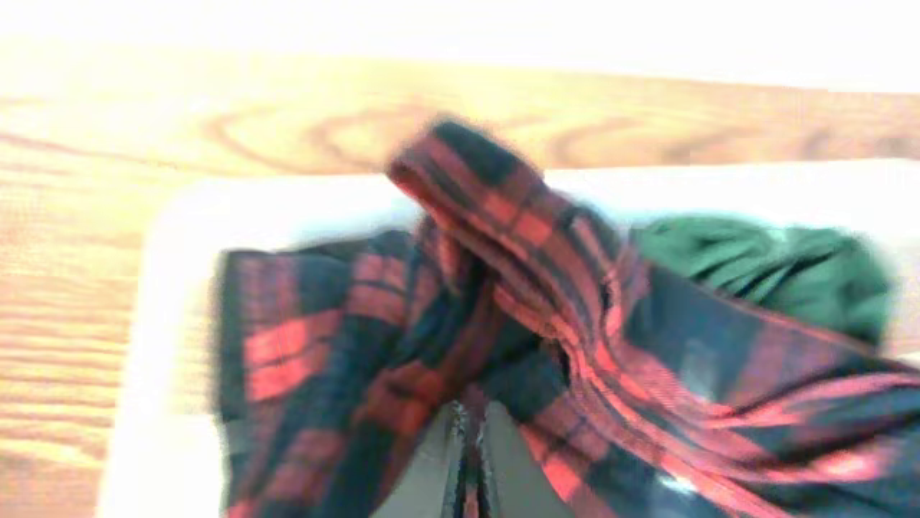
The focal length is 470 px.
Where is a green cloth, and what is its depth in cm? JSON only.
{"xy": [761, 266], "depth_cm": 25.7}
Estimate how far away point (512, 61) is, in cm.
44.2
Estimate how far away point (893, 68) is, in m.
0.49
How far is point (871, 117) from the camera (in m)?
0.46
